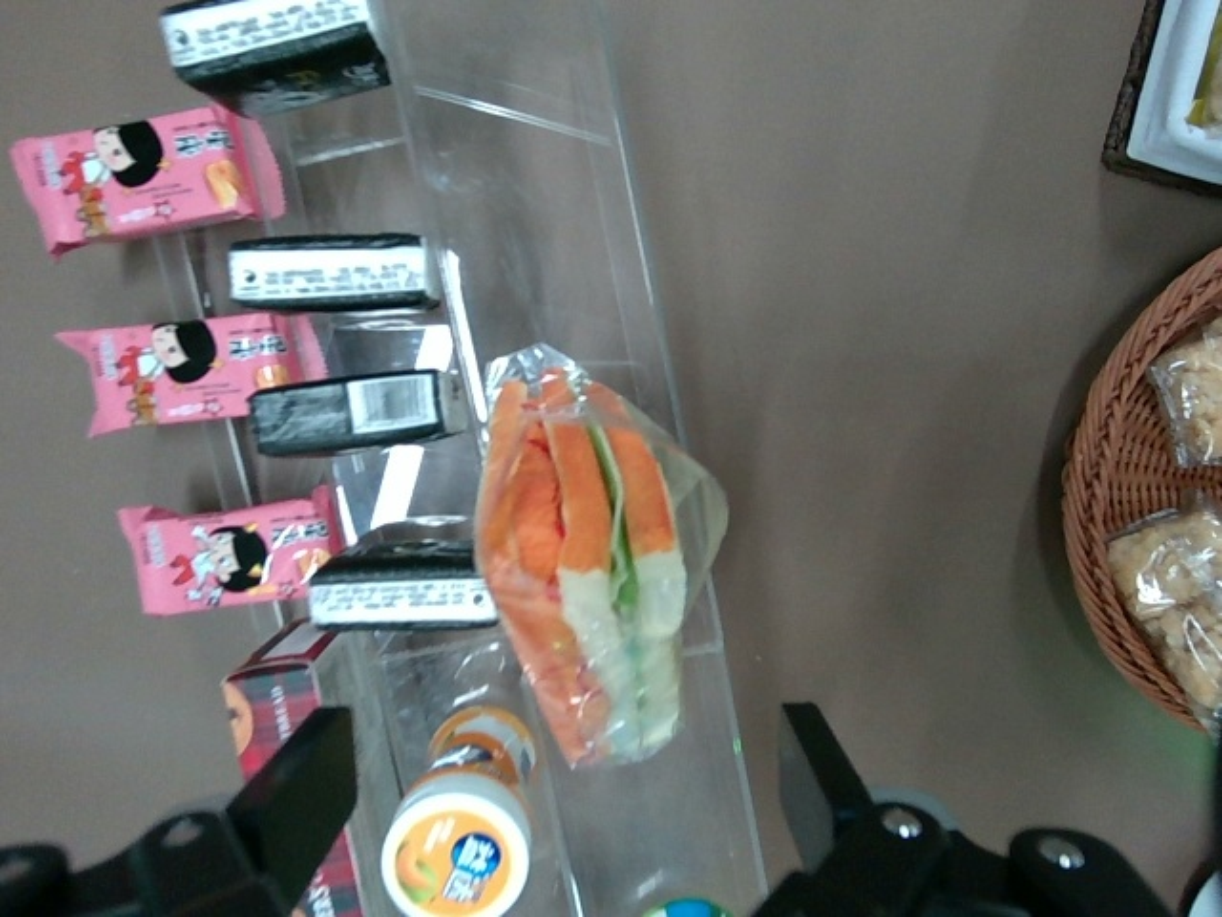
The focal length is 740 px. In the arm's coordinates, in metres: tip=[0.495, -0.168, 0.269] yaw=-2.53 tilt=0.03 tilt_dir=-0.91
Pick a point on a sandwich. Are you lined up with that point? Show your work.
Sandwich: pixel (583, 583)
Spot straight below the gripper: (585, 639)
Offset right in the picture ~ 0.001 m
Offset up in the picture ~ 0.021 m
Picture right, in the arm's axes = (cos(yaw), sin(yaw)) = (cos(-2.53), sin(-2.53)) = (-0.819, -0.574)
Picture up, in the arm's axes = (-sin(yaw), cos(yaw)) = (0.574, -0.819)
Move = offset right * picture right + offset up * picture up = 0.001 * (-0.819, -0.574) + 0.021 * (0.574, -0.819) = (0.011, -0.018) m
Goal = tip + move = (0.495, -0.168) + (0.011, -0.018) = (0.506, -0.186) m
Distance to move = sqrt(0.011**2 + (-0.018)**2) = 0.021 m
Lined up (within 0.02 m)? 0.021 >= 0.02, so no
